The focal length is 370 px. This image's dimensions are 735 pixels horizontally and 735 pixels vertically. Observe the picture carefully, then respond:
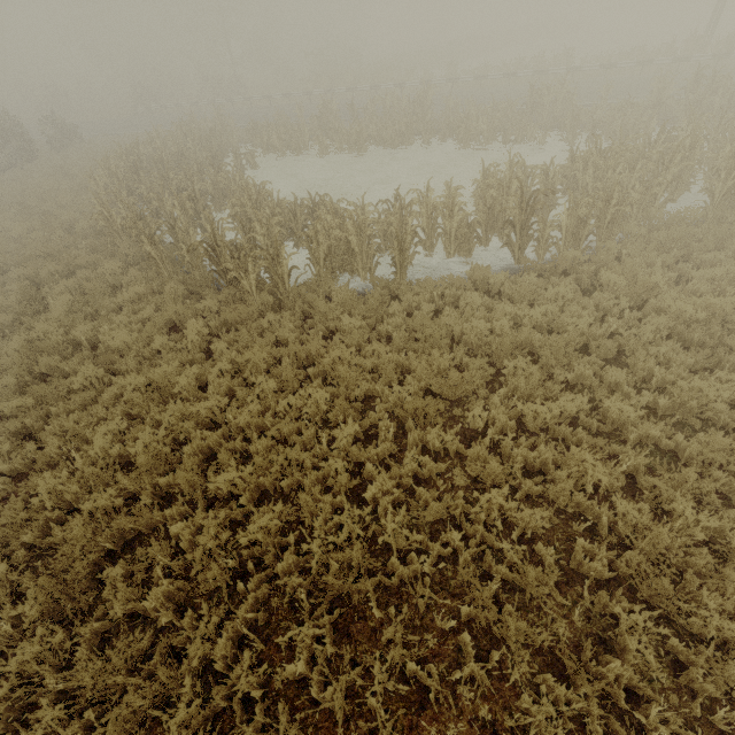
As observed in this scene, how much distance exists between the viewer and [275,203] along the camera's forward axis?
37.1 feet

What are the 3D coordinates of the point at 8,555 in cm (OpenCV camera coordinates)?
(-504, 264, 516)

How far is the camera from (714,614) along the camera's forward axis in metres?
3.43

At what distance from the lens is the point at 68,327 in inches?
321

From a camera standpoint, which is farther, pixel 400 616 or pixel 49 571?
pixel 49 571

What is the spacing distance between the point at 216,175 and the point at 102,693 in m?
16.0

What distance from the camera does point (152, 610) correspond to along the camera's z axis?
14.1ft

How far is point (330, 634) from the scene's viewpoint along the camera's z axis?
4.06 meters

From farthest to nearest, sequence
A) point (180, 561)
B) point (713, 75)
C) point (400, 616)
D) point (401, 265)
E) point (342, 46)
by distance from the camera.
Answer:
point (342, 46)
point (713, 75)
point (401, 265)
point (180, 561)
point (400, 616)

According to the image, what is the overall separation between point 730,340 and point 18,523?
11222mm

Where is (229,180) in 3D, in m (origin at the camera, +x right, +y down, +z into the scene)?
(-5.39, -7.27, 14.32)

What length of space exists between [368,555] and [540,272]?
25.6 feet

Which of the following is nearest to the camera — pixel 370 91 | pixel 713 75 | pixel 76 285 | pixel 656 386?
pixel 656 386

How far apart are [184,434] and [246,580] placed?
2964 mm

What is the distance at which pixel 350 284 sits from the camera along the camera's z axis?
9.92m

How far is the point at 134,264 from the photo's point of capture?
11641 mm

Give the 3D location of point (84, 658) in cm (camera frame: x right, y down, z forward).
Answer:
(-295, 304, 383)

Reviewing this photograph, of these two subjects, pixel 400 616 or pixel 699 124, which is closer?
pixel 400 616

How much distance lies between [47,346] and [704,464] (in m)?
12.3

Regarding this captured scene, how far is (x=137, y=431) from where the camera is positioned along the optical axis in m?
6.18

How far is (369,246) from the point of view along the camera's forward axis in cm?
933

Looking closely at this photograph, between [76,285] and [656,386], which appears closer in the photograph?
[656,386]

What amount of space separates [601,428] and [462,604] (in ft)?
11.0
